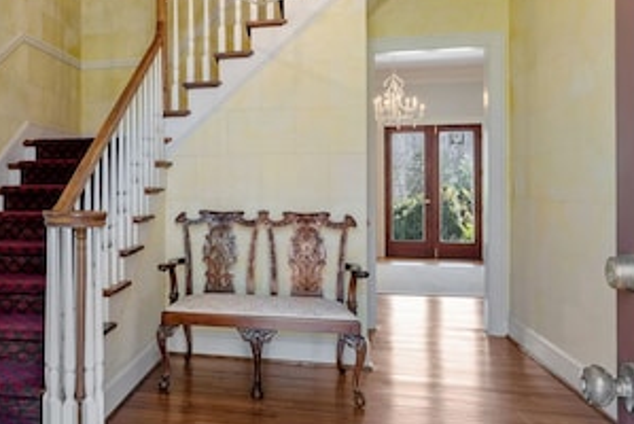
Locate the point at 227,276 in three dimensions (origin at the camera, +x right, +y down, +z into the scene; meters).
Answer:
(-0.65, 0.45, 4.19)

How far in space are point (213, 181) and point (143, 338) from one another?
4.09ft

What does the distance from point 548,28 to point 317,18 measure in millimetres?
1478

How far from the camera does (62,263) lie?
89.9 inches

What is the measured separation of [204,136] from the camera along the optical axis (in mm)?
4257

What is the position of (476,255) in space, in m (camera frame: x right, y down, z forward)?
(2.43, 0.68, 10.65)

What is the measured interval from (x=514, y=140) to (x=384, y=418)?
2640 mm

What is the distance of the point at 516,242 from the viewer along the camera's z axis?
5054 mm

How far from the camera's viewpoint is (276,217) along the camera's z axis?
4.29m

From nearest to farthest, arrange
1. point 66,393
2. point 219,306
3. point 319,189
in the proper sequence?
1. point 66,393
2. point 219,306
3. point 319,189

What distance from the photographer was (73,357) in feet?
7.57

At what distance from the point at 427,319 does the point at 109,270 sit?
3.54m

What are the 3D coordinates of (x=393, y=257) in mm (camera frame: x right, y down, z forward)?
(1135, 739, 10503)

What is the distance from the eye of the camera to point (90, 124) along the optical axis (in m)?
5.27

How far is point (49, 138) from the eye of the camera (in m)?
4.37

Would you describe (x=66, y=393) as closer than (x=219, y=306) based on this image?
Yes

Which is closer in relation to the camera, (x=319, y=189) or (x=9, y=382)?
(x=9, y=382)

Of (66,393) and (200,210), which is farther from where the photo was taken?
(200,210)

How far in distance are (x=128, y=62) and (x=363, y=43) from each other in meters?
2.25

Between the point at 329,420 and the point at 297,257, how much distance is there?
1294 mm

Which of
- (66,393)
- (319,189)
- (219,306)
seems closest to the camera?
(66,393)

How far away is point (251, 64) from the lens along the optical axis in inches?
166

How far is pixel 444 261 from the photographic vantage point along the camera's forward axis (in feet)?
33.7
